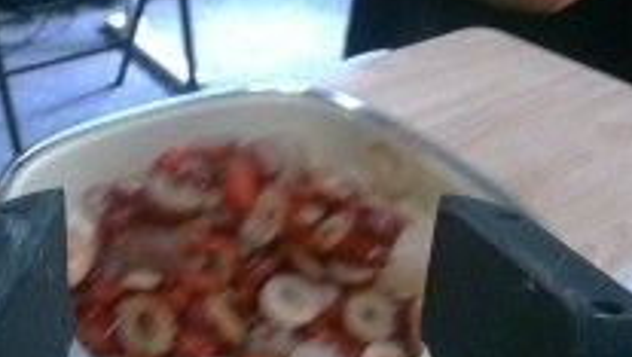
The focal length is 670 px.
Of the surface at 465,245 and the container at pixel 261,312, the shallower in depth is the surface at 465,245.
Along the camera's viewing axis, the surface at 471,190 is 22.1 cm out.
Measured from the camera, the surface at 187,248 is 17.4 cm away.
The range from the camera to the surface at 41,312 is 8.4 cm.
